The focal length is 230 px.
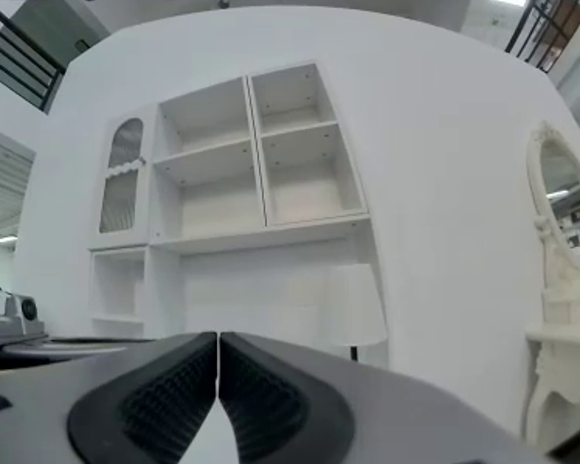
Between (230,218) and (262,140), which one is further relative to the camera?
(230,218)

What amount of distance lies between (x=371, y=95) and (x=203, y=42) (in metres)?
1.161

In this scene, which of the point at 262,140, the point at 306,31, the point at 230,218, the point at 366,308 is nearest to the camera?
the point at 366,308

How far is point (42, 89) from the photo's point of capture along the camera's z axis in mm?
1404

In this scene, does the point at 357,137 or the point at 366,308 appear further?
the point at 357,137

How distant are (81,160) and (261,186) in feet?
4.640

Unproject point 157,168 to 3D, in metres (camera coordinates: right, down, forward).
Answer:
(-0.502, -0.252, 0.788)

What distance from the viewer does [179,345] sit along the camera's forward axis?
83mm

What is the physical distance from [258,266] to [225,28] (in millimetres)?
1602

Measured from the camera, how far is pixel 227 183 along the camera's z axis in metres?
0.979

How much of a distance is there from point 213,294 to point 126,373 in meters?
0.894

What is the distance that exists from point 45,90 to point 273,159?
9.724 ft

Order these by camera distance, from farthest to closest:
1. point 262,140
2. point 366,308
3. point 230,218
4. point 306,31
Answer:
1. point 306,31
2. point 230,218
3. point 262,140
4. point 366,308

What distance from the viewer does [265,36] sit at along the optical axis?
3.926 ft

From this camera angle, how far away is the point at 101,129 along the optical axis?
117.8cm

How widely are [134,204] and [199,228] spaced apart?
0.301m

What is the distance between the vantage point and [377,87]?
3.398ft

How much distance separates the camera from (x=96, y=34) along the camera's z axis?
2134 mm

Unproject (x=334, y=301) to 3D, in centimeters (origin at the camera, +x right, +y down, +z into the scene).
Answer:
(10.3, 15.6, 53.9)

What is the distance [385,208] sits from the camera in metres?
0.910

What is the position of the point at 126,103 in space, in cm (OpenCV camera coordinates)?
(-105.9, -90.0, 120.0)

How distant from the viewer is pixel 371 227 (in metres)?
0.662

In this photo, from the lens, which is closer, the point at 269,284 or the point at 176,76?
the point at 269,284
